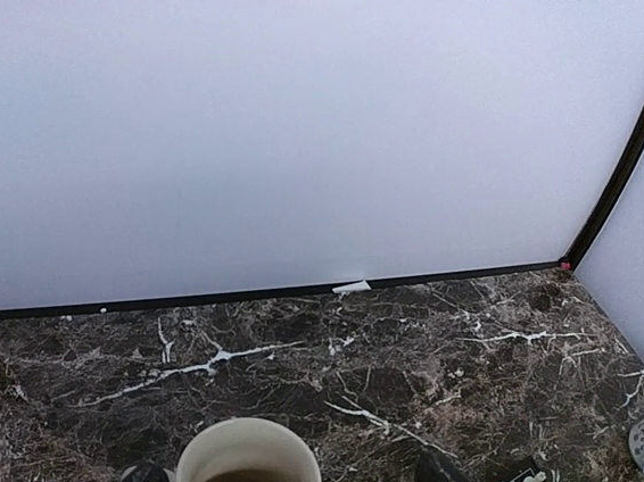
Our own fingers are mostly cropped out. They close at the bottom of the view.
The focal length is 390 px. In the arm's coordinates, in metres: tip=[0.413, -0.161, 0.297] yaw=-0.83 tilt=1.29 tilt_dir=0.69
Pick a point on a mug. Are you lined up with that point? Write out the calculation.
Mug: pixel (246, 480)
Where the gripper would land if lowered vertically: below the image
Error right in the image ≈ -0.002 m
Error up in the image ≈ 0.088 m
Image right, in the arm's axes = (cos(yaw), sin(yaw)) = (cos(-0.83), sin(-0.83)) = (0.675, -0.738)
Image up, in the arm's axes = (-sin(yaw), cos(yaw)) = (0.738, 0.675)
Move = error right · image right + error up · image up = -0.002 · (0.675, -0.738) + 0.088 · (0.738, 0.675) = (0.064, 0.061) m
Target = tip + move = (0.413, -0.161) + (0.064, 0.061) = (0.477, -0.100) m
Length of the move = √(0.064² + 0.061²) = 0.088 m
Lined up (within 0.02 m)? 0.088 ≥ 0.02, so no
